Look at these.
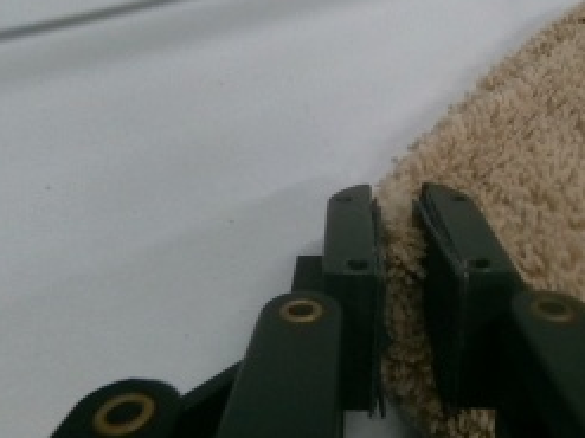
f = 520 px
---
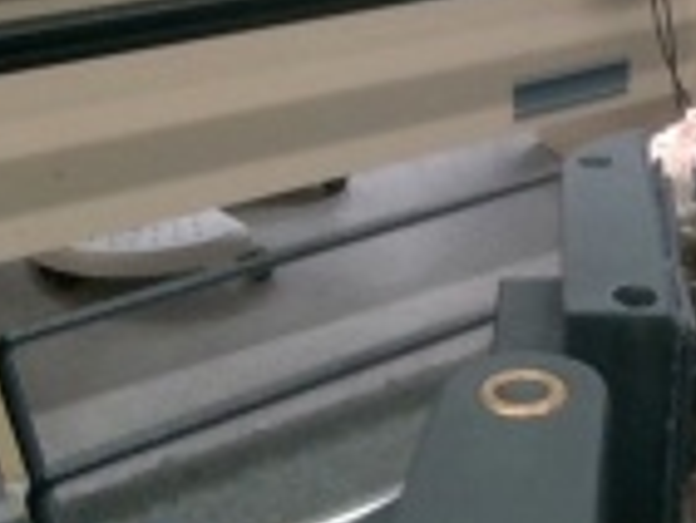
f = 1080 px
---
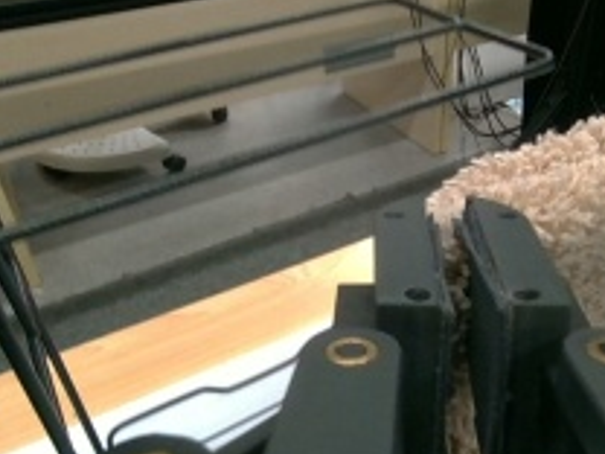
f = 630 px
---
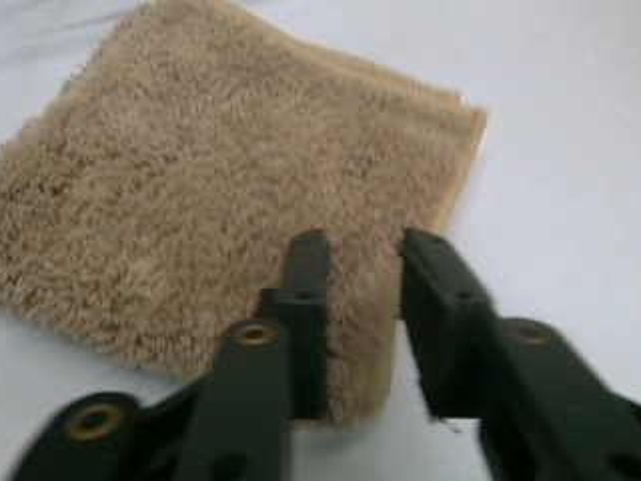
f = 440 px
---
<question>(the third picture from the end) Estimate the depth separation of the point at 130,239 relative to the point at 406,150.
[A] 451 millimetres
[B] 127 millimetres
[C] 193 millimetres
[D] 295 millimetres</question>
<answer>D</answer>
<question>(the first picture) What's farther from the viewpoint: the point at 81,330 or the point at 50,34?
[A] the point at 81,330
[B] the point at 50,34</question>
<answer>B</answer>
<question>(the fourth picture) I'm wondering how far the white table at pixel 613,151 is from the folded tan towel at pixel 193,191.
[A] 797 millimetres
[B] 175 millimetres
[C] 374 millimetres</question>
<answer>B</answer>
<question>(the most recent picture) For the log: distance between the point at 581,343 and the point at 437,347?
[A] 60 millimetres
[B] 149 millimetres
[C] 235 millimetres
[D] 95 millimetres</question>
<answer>D</answer>
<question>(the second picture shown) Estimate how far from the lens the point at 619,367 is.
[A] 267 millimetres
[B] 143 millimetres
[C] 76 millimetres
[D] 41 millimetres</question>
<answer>C</answer>
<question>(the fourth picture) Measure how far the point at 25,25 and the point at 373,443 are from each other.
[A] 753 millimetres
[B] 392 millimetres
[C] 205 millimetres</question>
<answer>C</answer>
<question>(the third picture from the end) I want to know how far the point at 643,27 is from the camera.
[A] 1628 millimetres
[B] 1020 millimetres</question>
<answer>A</answer>
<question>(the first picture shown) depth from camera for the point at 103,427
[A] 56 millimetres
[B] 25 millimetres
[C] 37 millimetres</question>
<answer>A</answer>
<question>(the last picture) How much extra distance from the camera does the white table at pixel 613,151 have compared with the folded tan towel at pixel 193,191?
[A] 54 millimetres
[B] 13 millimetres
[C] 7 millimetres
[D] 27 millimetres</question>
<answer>A</answer>
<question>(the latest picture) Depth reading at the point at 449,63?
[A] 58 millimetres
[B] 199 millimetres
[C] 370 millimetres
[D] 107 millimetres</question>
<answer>B</answer>
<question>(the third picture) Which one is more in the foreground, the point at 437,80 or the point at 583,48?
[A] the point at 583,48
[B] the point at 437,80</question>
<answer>A</answer>
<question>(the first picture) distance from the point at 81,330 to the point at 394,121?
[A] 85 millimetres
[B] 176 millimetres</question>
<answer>A</answer>
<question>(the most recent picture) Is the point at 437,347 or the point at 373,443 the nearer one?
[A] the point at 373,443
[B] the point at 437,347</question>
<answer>B</answer>
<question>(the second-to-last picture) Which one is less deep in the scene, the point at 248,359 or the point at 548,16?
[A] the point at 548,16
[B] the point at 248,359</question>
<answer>B</answer>
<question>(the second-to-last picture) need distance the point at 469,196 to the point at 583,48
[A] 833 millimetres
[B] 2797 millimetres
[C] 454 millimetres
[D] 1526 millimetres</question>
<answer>D</answer>
